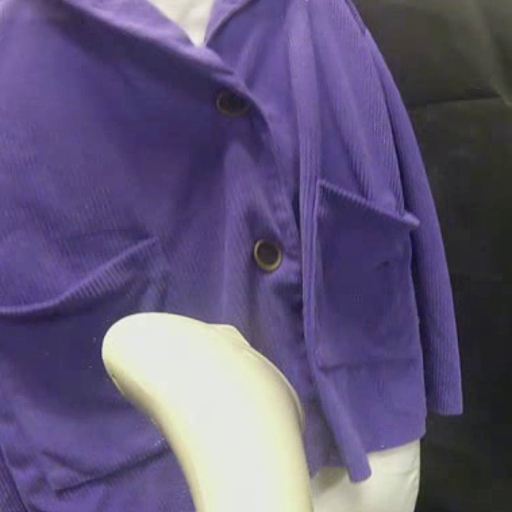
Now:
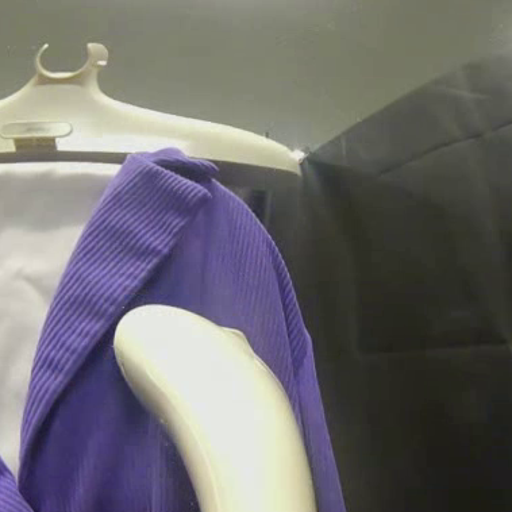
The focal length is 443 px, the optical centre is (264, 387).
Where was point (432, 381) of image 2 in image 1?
[444, 132]
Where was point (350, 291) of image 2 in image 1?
hidden
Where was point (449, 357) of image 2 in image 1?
[456, 113]
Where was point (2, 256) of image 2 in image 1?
out of view
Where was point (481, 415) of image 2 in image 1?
[488, 153]
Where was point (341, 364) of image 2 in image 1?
hidden
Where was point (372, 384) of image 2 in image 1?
hidden
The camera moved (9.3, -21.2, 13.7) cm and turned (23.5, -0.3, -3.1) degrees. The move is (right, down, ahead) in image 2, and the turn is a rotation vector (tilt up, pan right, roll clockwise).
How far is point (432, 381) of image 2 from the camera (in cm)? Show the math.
Match in image 1: (444, 132)
Lens distortion: too large to triangulate
Depth by eye: about 65.5 cm
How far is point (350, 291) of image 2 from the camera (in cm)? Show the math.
Match in image 1: hidden, so can't triangulate
Depth by eye: about 84.7 cm
